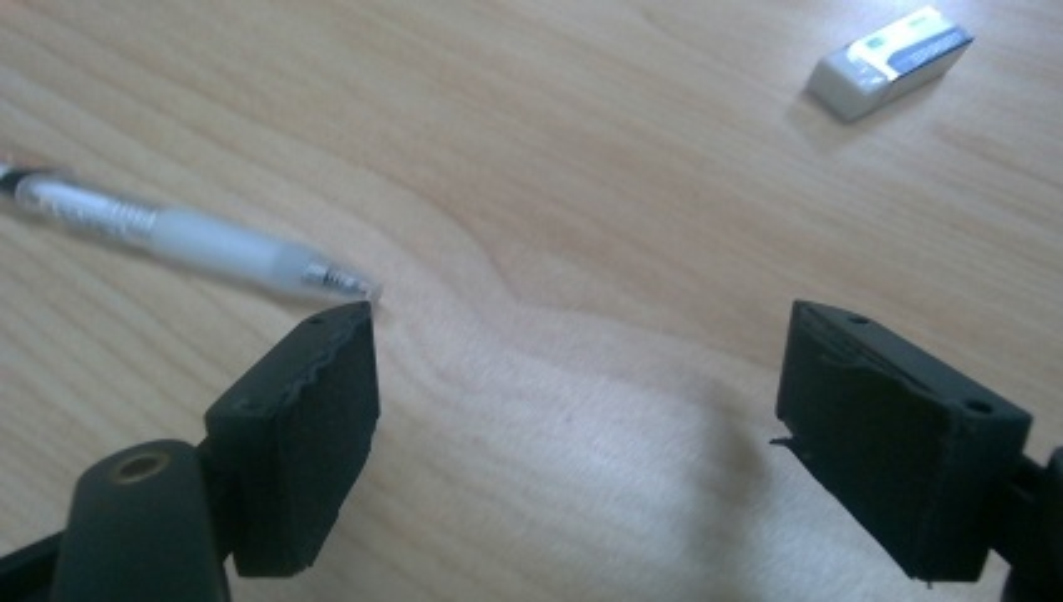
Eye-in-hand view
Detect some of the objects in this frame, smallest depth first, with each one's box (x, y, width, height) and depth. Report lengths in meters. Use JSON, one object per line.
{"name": "translucent white pen", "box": [0, 163, 381, 141], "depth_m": 0.123}
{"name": "white eraser", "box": [807, 8, 166, 112], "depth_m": 0.146}

